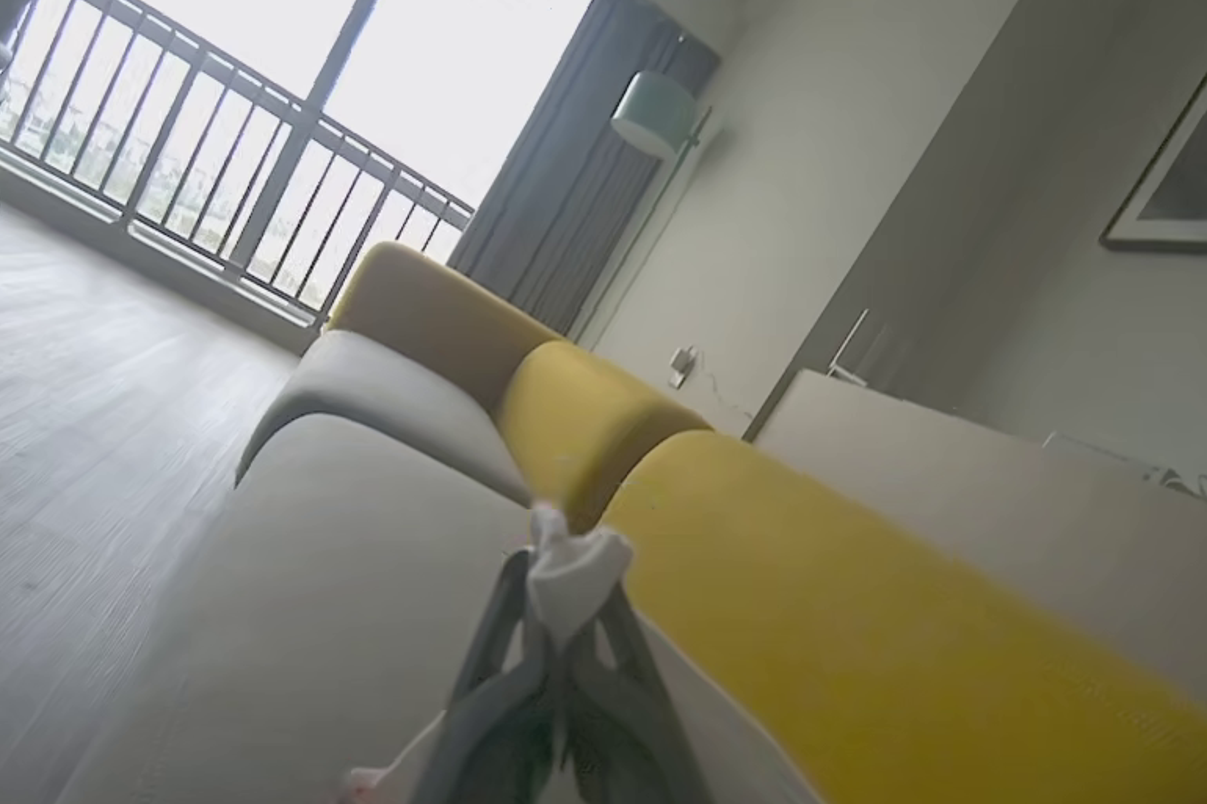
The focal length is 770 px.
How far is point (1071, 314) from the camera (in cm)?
147.7
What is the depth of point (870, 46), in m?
2.16
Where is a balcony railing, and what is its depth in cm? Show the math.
Position in the image: (137, 116)
Edge pixels: (169, 242), (266, 79)
Apparent span = sqrt((266 - 169)^2 + (242 - 79)^2) = 190 px
Actual span: about 81.2 cm
Distance from the camera = focal length * actual span / apparent span = 770 * 81.2 / 190 = 329.1 cm
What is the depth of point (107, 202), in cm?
321.0
